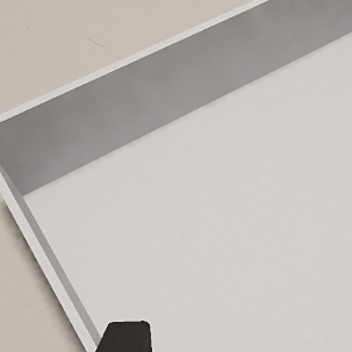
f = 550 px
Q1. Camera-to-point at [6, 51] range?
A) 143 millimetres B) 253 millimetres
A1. B

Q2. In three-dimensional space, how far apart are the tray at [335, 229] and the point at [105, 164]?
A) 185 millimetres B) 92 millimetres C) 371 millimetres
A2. B

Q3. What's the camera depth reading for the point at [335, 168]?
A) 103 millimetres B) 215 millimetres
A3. B

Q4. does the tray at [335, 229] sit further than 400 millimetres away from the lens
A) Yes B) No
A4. B

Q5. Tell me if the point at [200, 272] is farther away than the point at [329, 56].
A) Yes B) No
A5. B

